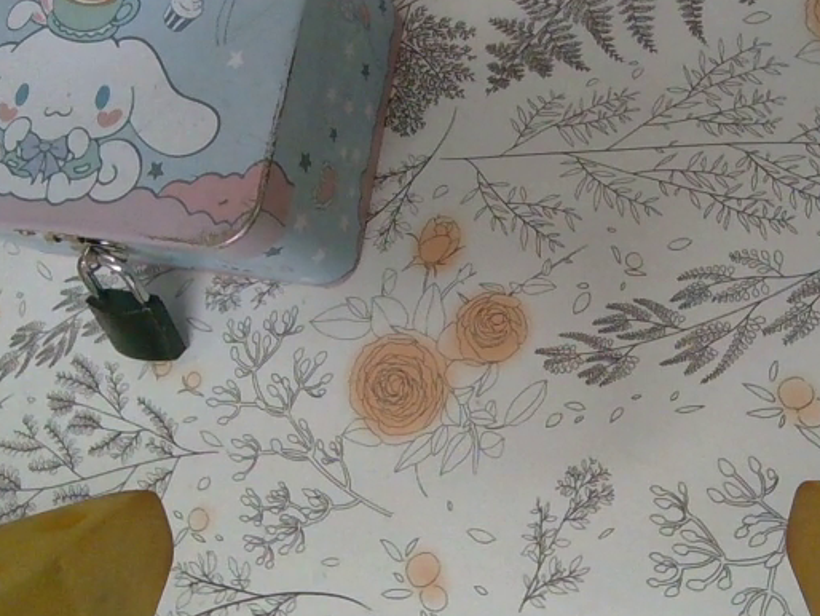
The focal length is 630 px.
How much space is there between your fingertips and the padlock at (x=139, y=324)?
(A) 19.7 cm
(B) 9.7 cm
A
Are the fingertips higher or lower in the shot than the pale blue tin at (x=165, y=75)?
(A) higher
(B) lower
B
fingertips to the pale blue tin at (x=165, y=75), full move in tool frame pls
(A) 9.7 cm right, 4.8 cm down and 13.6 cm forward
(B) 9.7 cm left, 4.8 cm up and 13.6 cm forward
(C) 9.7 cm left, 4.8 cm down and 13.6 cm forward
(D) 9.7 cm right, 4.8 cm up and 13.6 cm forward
B
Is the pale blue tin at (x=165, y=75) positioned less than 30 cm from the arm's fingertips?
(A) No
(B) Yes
B
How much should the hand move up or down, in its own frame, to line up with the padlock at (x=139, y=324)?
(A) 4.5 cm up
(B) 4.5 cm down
B
